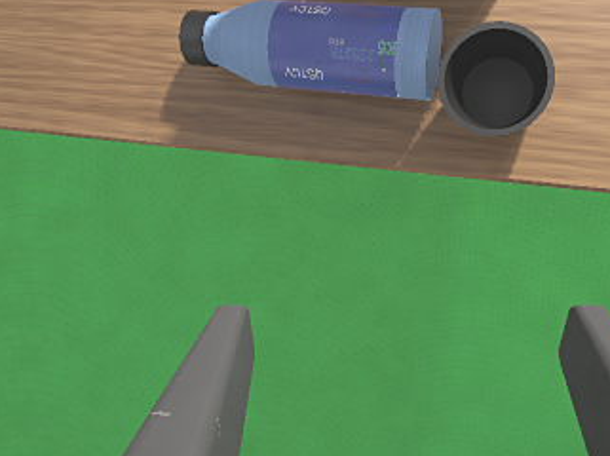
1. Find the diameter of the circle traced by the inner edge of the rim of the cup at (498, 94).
approx. 0.05 m
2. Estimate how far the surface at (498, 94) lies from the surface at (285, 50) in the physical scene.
approx. 0.11 m
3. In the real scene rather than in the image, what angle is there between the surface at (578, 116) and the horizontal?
approx. 0°
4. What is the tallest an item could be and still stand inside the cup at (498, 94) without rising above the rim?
approx. 0.04 m
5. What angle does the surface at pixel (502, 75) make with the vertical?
approx. 90°
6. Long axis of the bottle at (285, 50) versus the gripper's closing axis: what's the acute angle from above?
approx. 7°
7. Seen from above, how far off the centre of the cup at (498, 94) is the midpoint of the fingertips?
approx. 0.08 m
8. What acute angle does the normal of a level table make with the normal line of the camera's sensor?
approx. 20°
